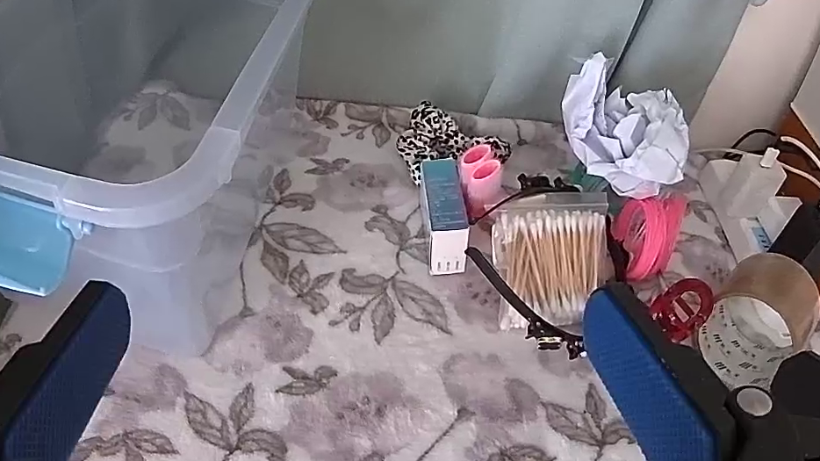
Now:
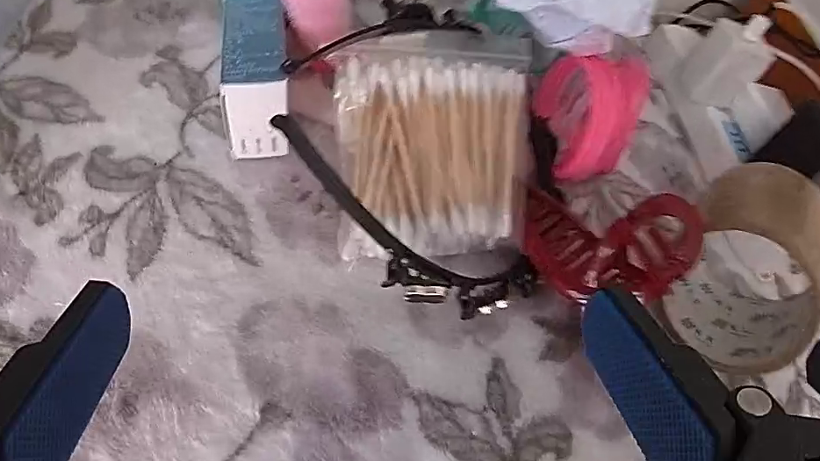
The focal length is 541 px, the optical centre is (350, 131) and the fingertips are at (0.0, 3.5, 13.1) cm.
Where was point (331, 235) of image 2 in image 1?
[493, 317]
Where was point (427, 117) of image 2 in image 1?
[548, 245]
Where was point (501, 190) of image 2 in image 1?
[591, 285]
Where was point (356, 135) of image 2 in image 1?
[507, 258]
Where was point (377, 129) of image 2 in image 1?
[519, 254]
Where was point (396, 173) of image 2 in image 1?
[531, 278]
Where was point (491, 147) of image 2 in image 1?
[585, 260]
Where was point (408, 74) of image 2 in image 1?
[536, 220]
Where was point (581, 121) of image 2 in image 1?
[642, 241]
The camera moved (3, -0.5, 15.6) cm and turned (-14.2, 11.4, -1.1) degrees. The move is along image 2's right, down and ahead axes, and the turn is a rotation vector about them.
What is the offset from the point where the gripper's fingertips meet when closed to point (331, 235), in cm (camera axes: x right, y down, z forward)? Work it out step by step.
Same point in image 1: (493, 317)
Lens distortion: too large to triangulate
Depth by eye ≈ 21.4 cm
Right of the camera = (x - centre x) × depth / focal length = (331 - 350) × 21.4 / 541 = -0.8 cm
Down from the camera = (y - centre y) × depth / focal length = (235 - 131) × 21.4 / 541 = 4.1 cm
From the fingertips = (right, down, depth) - fingertips = (-0.8, 4.1, 21.4) - (0.0, 3.5, 13.1) = (-0.8, 0.6, 8.3) cm
Between the fingers? no
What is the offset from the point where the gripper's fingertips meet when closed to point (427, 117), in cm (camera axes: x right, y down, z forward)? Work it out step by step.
Same point in image 1: (548, 245)
Lens distortion: small
Corrected for the turn = (548, 245) rotated by (14.2, -11.4, 1.1) degrees = (429, 109)
Disparity in y = 109 - 117 = -8 px, too small to triangulate
Depth by eye ≈ 20.9 cm
Right of the camera = (x - centre x) × depth / focal length = (427 - 350) × 20.9 / 541 = 3.0 cm
Down from the camera = (y - centre y) × depth / focal length = (117 - 131) × 20.9 / 541 = -0.5 cm
From the fingertips = (right, down, depth) - fingertips = (3.0, -0.5, 20.9) - (0.0, 3.5, 13.1) = (3.0, -4.0, 7.8) cm
Between the fingers? no
